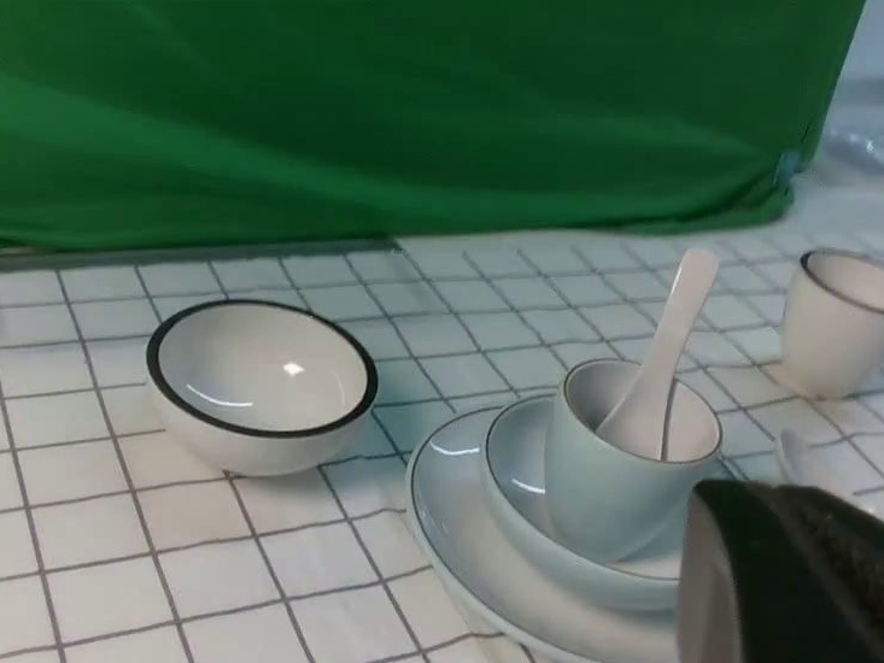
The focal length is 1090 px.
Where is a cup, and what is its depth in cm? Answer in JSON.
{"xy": [855, 301], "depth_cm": 64.8}
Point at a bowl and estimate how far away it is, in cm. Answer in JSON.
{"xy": [261, 370], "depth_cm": 55.9}
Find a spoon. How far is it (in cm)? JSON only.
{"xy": [636, 422], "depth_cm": 51.0}
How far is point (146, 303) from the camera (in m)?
0.64
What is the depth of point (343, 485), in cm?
53.9
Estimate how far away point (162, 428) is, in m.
0.55
